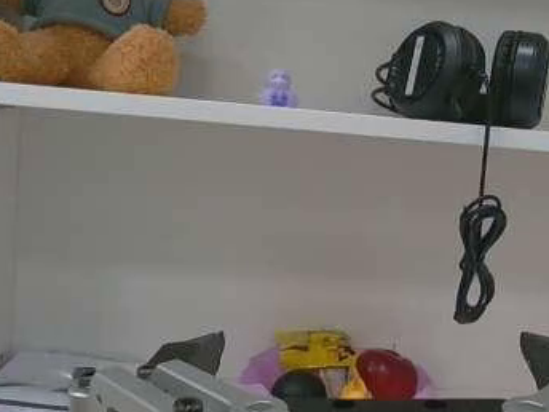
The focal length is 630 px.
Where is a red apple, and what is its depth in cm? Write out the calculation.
Position in the image: (388, 372)
Edge pixels: (361, 374), (417, 374)
Span in pixels = 417 − 361 = 56 px
Physical span ≈ 6.3 cm
Distance from the camera = focal length × physical span / span in pixels = 630 × 6.3 / 56 = 70.9 cm
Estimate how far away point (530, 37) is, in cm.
59.7
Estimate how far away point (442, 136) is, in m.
0.563
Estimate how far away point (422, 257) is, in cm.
81.9
